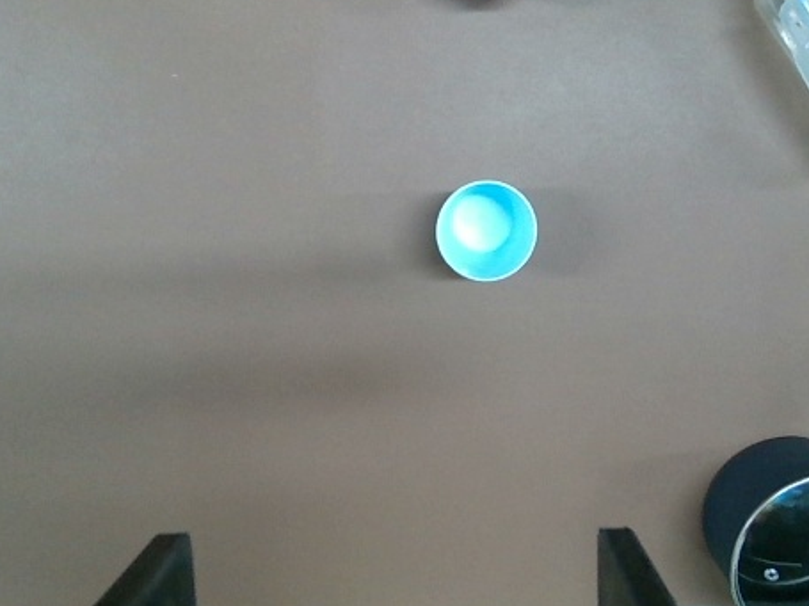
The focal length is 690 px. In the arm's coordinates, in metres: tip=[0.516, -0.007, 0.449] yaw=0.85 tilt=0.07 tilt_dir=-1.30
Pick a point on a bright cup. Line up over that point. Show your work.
Bright cup: pixel (488, 224)
Spot straight below the gripper: (445, 267)
Error right in the picture ≈ 0.038 m
Error up in the picture ≈ 0.039 m
Picture right, in the arm's axes = (cos(yaw), sin(yaw)) = (cos(0.85), sin(0.85)) = (0.660, 0.751)
Picture up, in the arm's axes = (-sin(yaw), cos(yaw)) = (-0.751, 0.660)
Move = error right * picture right + error up * picture up = 0.038 * (0.660, 0.751) + 0.039 * (-0.751, 0.660) = (-0.004, 0.054) m
New position = tip + move = (0.516, -0.007) + (-0.004, 0.054) = (0.512, 0.047) m
Length of the move = sqrt((-0.004)^2 + 0.054^2) = 0.054 m
Lined up to begin with (within 0.02 m)? 0.054 >= 0.02, so no
